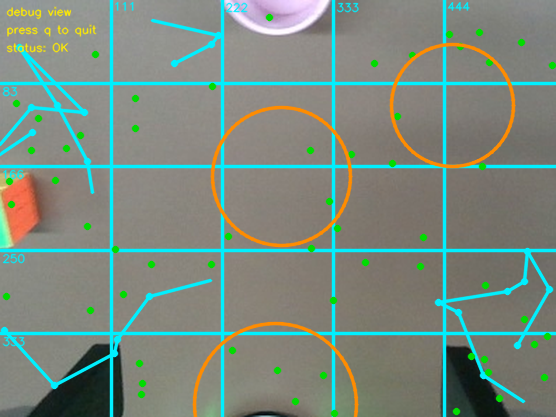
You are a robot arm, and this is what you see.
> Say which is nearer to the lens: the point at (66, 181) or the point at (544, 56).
the point at (544, 56)
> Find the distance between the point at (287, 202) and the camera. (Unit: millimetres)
588 mm
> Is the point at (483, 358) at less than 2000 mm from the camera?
yes
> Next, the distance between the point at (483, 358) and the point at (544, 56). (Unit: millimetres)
365 mm
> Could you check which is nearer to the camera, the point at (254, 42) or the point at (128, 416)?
the point at (254, 42)
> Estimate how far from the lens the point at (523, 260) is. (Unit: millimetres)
598 mm
